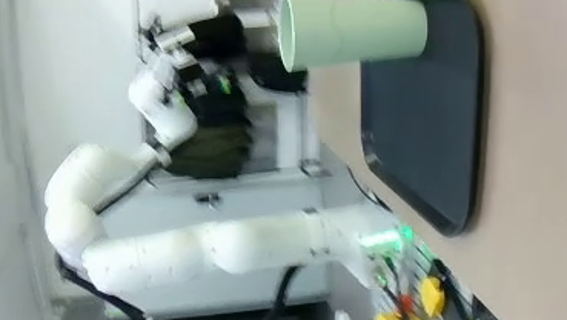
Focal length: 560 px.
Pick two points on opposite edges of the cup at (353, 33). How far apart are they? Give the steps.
Actual size ≈ 17.1 cm
Opposite edges: (278, 33), (426, 33)
Size in pixels = 426 - 278 = 148 px
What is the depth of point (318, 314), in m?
5.44
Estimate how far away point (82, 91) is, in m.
4.05
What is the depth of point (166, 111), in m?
1.18
